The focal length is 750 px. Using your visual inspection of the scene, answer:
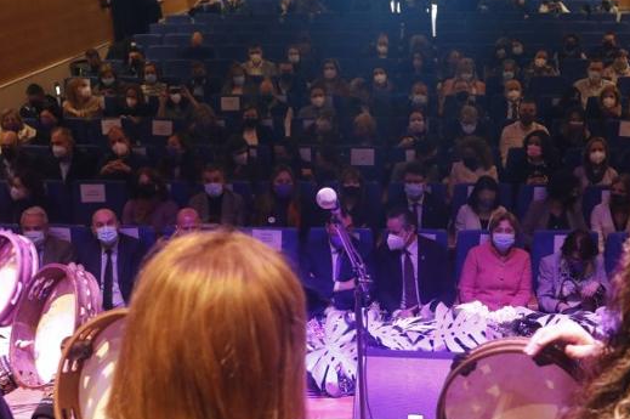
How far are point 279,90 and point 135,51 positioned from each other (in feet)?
8.33

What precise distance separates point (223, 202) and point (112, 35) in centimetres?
947

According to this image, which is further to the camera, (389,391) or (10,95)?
(10,95)

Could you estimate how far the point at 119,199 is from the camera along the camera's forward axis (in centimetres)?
604

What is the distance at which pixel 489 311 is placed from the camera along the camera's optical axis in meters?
4.62

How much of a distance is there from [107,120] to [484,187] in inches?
178

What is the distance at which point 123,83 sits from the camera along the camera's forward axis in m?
9.91

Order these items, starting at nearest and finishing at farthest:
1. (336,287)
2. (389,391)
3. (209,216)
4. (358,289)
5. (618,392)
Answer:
1. (618,392)
2. (358,289)
3. (389,391)
4. (336,287)
5. (209,216)

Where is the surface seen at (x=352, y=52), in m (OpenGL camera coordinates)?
(0.58, 2.25, -10.94)

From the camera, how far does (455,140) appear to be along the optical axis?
23.6 feet

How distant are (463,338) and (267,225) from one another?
5.94 feet

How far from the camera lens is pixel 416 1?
13490mm

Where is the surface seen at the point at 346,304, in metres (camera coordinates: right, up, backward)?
(0.22, -0.63, -4.87)

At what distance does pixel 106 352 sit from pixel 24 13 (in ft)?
34.8

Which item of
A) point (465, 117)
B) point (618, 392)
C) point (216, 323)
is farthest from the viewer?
point (465, 117)

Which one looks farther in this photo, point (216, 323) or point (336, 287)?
point (336, 287)

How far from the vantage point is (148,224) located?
18.7 ft

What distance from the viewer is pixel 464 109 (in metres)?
7.05

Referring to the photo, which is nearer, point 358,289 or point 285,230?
point 358,289

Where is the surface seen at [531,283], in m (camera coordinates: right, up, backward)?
(1.41, -0.49, -4.72)

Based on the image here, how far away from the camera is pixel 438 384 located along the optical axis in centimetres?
351

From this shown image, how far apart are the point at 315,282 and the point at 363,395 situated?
2.31 metres

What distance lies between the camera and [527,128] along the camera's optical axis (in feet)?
23.2
